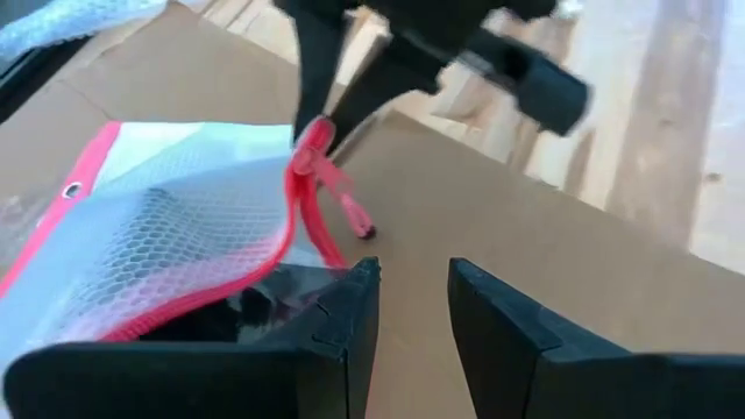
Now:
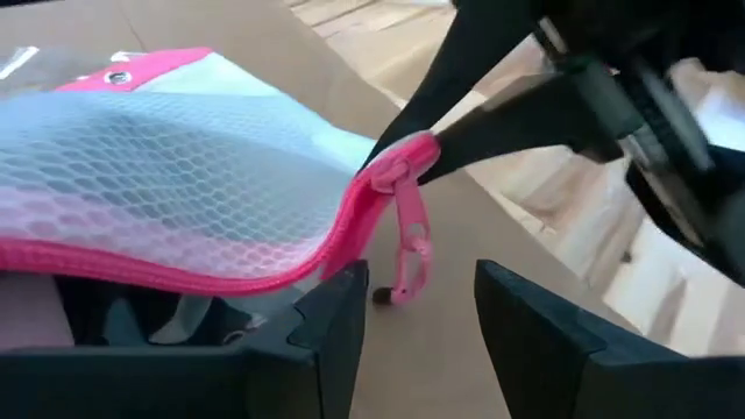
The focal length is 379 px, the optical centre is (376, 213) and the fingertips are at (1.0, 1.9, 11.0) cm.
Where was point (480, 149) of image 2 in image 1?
[364, 110]
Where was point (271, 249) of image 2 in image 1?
[263, 242]
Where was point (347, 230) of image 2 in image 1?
[300, 206]
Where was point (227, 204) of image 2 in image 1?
[224, 227]
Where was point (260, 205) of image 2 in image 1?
[242, 216]
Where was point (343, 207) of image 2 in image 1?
[287, 194]
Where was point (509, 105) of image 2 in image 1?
[367, 73]
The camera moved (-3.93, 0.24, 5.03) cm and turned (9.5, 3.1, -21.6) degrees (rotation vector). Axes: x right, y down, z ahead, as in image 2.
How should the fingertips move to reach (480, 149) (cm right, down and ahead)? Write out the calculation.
In image 1: (364, 110)
Lens distortion: small
With the camera's turn undone = (364, 110) rotated by (-9.5, -3.1, 21.6) degrees = (371, 173)
Parallax in x = 371 − 480 = -109 px
Pixels from centre = 371 − 376 = -5 px
Depth = (focal length × move right − pixels from centre × move ahead) / parallax = (379 × (-3.93) − (-5) × 5.03) / (-109) = (-1489.47 − (-25.15)) / (-109) = -1464.32 / (-109) = 13.4 cm
Right of the camera = (x − centre x) × depth / focal length = (480 − 376) × 13.4 / 379 = 3.7 cm
Down from the camera = (y − centre y) × depth / focal length = (149 − 213) × 13.4 / 379 = -2.3 cm
From the fingertips = (right, down, depth) − fingertips = (3.7, -2.3, 13.4) − (1.0, 1.9, 11.0) = (2.7, -4.2, 2.4) cm
Between the fingers? no
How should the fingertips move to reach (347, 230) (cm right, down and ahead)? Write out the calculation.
In image 1: (300, 206)
Lens distortion: small
With the camera's turn undone = (300, 206) rotated by (-9.5, -3.1, 21.6) degrees = (275, 236)
Parallax in x = 275 − 347 = -72 px
Pixels from centre = 275 − 376 = -101 px
Depth = (focal length × move right − pixels from centre × move ahead) / parallax = (379 × (-3.93) − (-101) × 5.03) / (-72) = (-1489.47 − (-508.03)) / (-72) = -981.44 / (-72) = 13.6 cm
Right of the camera = (x − centre x) × depth / focal length = (347 − 376) × 13.6 / 379 = -1.0 cm
Down from the camera = (y − centre y) × depth / focal length = (230 − 213) × 13.6 / 379 = 0.6 cm
From the fingertips = (right, down, depth) − fingertips = (-1.0, 0.6, 13.6) − (1.0, 1.9, 11.0) = (-2.0, -1.3, 2.6) cm
Between the fingers? no
